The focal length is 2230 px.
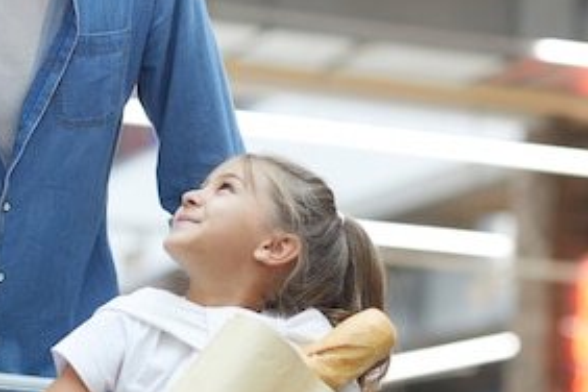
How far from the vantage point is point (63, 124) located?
234 cm

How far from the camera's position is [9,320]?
2.36 meters

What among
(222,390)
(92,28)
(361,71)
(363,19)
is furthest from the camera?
(361,71)

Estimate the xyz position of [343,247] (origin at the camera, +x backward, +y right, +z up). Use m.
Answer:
(-2.27, 0.05, -0.05)

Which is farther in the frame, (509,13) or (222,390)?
(509,13)

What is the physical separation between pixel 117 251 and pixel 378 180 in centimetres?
176

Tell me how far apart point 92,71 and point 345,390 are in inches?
18.2

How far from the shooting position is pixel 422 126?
1367 centimetres

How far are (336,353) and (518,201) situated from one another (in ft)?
43.6

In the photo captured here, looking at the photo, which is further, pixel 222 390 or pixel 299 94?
pixel 299 94

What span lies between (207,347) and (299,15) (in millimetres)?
8636

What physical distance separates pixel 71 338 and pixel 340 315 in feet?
0.99

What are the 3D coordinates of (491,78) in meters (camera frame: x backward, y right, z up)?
(-12.67, 1.12, 0.67)

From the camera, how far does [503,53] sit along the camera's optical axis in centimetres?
1091

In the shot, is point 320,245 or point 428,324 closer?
point 320,245

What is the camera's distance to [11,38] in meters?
2.32

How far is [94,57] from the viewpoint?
92.5 inches

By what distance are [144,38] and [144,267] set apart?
1160cm

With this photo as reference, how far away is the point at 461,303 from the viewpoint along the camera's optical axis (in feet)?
53.2

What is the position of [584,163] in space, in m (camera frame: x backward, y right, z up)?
(-11.31, 1.48, 0.16)

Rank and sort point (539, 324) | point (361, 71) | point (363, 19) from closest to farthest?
point (363, 19)
point (361, 71)
point (539, 324)

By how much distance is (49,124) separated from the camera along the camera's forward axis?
7.64ft

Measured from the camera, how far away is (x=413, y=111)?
1351cm
